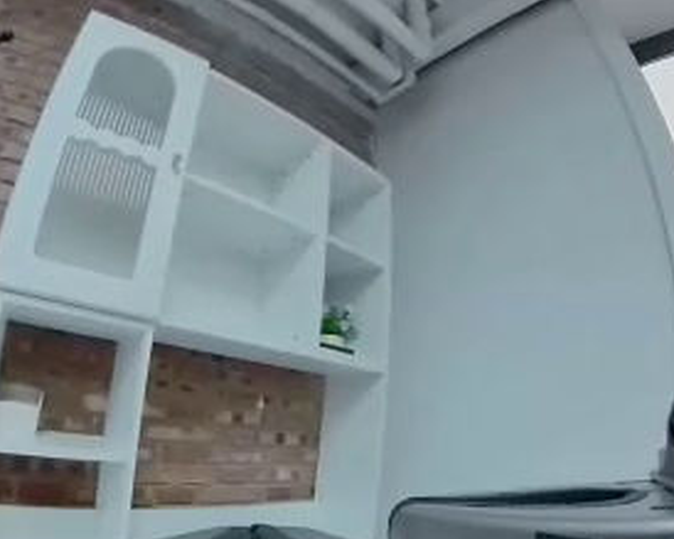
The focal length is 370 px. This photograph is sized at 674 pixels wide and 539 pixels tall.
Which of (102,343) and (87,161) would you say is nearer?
(87,161)

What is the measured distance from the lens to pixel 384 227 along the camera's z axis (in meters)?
1.289

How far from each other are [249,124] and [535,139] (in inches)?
40.16

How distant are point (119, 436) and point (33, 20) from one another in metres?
1.275

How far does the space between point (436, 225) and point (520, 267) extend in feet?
1.293

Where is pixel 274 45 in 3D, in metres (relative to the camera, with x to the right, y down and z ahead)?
(-0.234, -0.992, 1.575)

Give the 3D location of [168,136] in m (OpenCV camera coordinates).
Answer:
(-0.343, -0.295, 0.743)

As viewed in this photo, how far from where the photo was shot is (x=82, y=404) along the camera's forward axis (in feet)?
2.395

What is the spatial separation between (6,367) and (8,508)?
32.4cm

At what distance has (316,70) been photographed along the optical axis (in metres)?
1.717

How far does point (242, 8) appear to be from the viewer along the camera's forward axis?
133.3 centimetres

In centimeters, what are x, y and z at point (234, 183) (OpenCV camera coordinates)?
(-31.5, -28.2, 117.6)

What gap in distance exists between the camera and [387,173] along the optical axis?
1.842 metres

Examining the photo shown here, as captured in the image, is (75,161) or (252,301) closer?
(75,161)

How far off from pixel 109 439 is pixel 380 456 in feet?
2.462

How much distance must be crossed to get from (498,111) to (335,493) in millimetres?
1552

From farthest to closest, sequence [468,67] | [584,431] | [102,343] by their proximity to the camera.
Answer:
1. [468,67]
2. [584,431]
3. [102,343]

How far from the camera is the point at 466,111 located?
162.9cm

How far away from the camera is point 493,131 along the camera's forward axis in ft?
4.947

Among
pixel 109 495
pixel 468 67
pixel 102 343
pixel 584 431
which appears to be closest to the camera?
pixel 109 495

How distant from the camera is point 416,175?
1.711 meters

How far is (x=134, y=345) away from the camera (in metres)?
0.652
